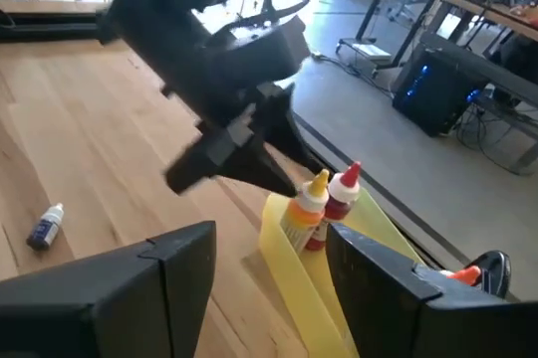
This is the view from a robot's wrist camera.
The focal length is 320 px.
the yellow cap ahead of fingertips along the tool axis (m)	0.18
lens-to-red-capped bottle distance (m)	0.31
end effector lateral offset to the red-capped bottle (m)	right: 0.08
